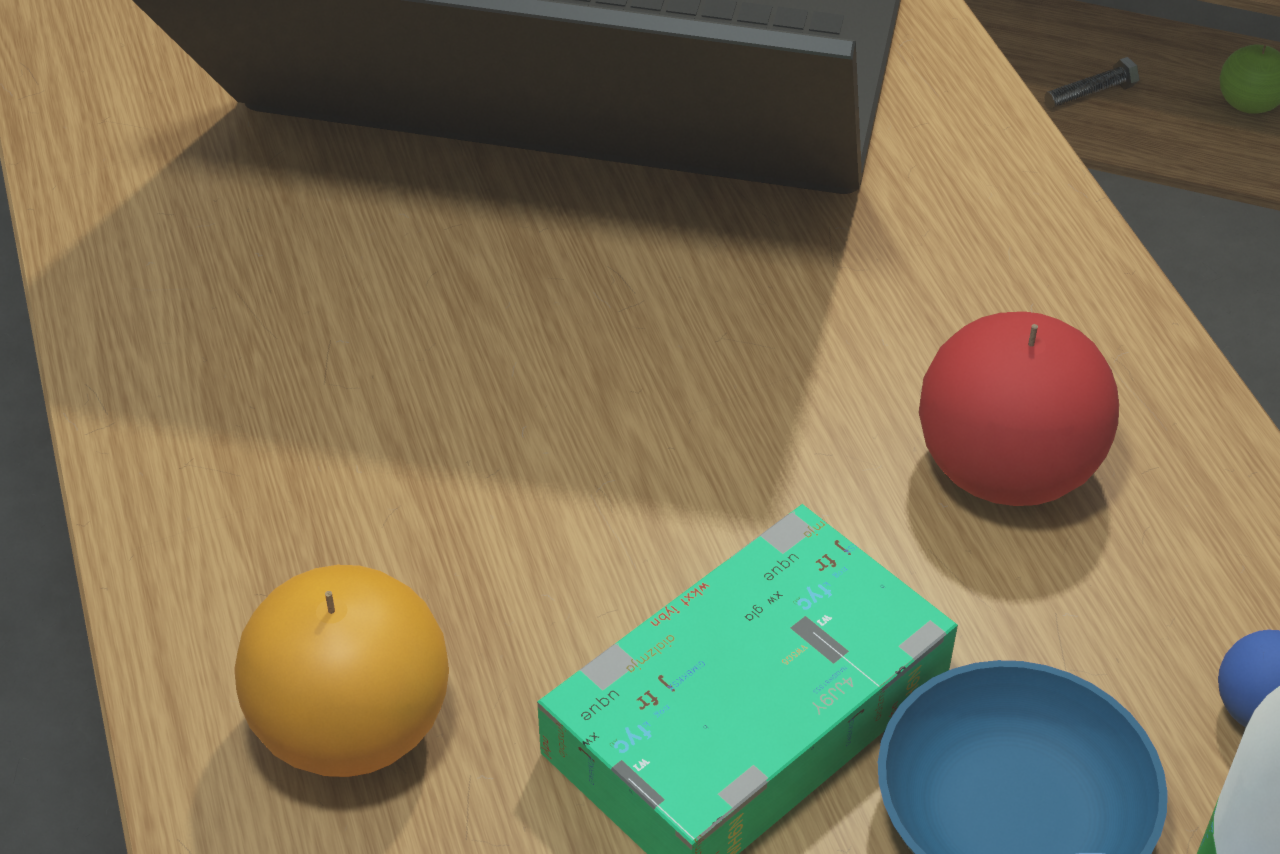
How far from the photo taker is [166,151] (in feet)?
3.319

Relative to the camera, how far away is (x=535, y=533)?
0.846 m

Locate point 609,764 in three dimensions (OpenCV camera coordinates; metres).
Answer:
(-0.011, 0.121, 0.728)

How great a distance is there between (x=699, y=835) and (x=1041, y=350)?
0.246m

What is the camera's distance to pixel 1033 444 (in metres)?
0.805

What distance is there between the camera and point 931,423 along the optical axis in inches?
32.67

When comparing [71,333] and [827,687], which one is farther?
[71,333]

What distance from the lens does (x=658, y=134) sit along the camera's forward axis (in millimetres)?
948

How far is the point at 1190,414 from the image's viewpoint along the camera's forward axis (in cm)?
89.2

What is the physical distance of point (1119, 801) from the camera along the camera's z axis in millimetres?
748

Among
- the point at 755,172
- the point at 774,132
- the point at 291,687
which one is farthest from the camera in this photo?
the point at 755,172

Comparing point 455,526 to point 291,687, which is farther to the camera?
point 455,526

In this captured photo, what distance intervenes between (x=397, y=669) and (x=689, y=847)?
12.1cm

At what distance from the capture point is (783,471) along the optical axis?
869 mm

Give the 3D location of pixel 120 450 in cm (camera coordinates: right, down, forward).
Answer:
(-22.4, 1.0, 87.7)

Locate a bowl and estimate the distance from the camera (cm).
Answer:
(1020, 766), 76.5 cm

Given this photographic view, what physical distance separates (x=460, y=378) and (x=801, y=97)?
0.642ft

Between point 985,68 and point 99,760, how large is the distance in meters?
1.064
